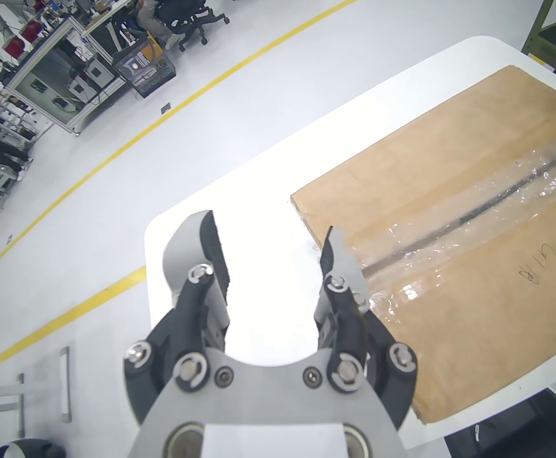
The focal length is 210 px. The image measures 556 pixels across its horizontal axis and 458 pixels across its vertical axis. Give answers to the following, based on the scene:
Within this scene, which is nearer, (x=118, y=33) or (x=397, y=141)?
(x=397, y=141)

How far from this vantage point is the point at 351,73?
4.505 feet

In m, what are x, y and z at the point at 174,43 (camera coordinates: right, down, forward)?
(-1.285, -2.512, 2.592)

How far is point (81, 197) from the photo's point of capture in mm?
2050

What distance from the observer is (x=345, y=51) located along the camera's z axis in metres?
1.478

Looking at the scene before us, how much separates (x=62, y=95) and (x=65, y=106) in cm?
13.2

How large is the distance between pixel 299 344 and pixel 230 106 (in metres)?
1.886

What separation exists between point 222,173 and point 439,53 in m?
1.244

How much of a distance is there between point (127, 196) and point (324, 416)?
2.139 metres

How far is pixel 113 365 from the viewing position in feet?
3.830

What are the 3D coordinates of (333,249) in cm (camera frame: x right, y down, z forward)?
(3.5, 1.0, 11.4)

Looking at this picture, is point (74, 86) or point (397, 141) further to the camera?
point (74, 86)

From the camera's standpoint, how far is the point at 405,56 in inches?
50.04

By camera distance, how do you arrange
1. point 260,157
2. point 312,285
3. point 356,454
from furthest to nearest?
point 260,157, point 312,285, point 356,454

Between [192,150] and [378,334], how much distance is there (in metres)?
1.861

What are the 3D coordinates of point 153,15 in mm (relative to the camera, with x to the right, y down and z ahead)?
(-1335, -2447, 2124)

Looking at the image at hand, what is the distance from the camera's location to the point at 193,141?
1.705 metres

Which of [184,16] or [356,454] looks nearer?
[356,454]

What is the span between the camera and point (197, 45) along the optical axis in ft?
8.004

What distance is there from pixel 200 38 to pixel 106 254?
282.7 cm

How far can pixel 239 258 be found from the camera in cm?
44.0

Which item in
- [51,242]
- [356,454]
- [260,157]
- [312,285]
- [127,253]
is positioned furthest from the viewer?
[51,242]

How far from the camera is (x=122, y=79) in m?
2.321
